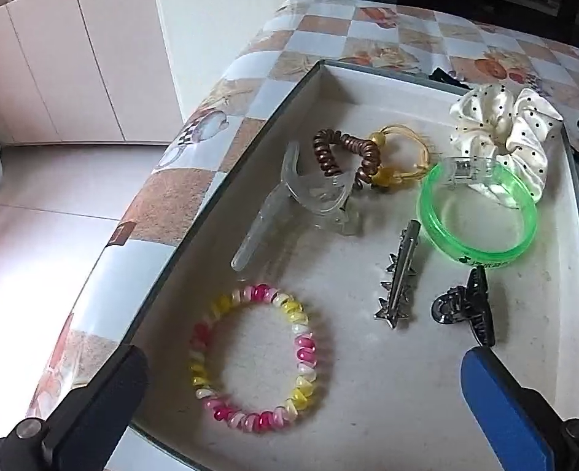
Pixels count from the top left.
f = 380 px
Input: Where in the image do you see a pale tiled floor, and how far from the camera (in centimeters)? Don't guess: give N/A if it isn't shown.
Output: (12, 274), 91.3 centimetres
